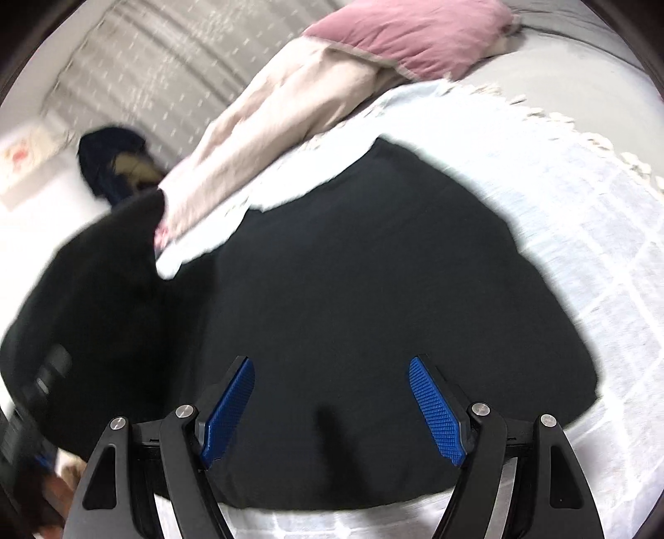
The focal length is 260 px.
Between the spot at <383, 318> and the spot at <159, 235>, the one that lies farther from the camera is the spot at <159, 235>.
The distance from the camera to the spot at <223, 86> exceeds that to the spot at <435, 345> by 136.2 centimetres.
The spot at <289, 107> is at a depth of 51.5 centimetres.
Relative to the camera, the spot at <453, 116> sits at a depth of 30.0 centimetres.
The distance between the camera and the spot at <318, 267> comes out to 22.6 centimetres.
